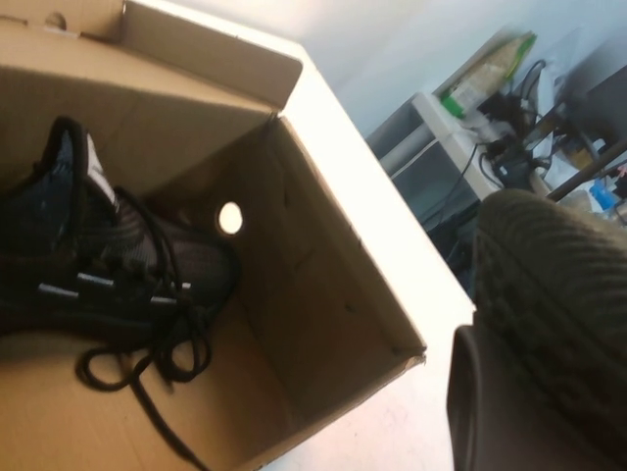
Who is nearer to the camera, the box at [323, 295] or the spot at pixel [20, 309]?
spot at pixel [20, 309]
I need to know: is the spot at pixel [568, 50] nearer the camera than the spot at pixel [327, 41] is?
No
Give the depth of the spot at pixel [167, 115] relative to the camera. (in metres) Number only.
0.374
